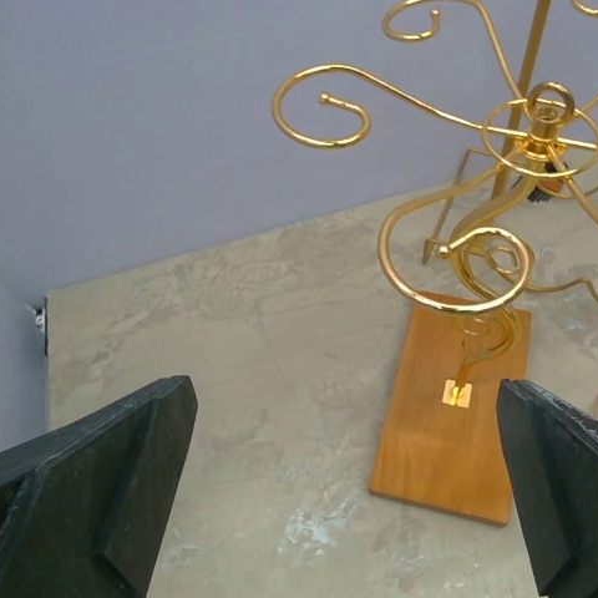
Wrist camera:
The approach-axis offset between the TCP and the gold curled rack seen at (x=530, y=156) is 141 mm.
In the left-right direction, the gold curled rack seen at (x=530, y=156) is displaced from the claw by 83 mm to the right.
